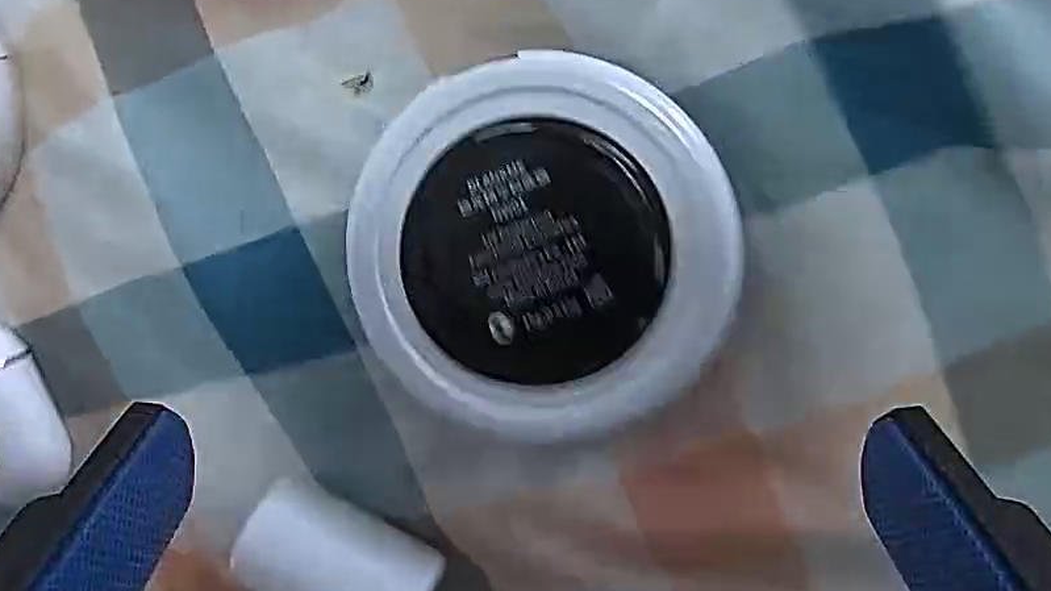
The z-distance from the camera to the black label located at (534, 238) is 0.15 m.
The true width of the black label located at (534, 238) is 0.05 m.
